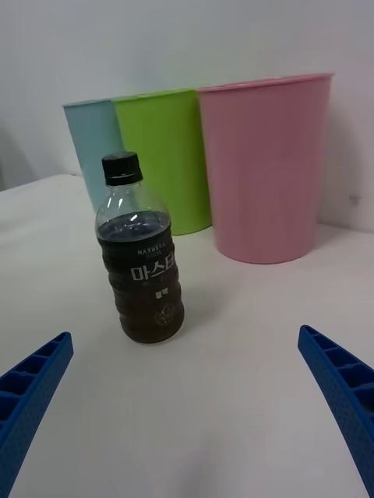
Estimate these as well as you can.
Horizontal centring requires the light blue bin at (92, 152) to move toward the right.
With respect to the lime green bin at (164, 159), the pink bin at (269, 167) is positioned to the right in the frame.
the light blue bin at (92, 152) is the destination; in depth from the camera, the pink bin at (269, 167) goes farther
Which way the small PET bottle moves to reach the pink bin at (269, 167), left or right in the image: right.
Pushing the small PET bottle to the lime green bin at (164, 159) moves it, in depth from the camera, farther
Sliding the pink bin at (269, 167) over to the small PET bottle would move it in the image in this vertical direction: down.
The way the light blue bin at (92, 152) must go, vertically in the frame, to land at the small PET bottle is down.
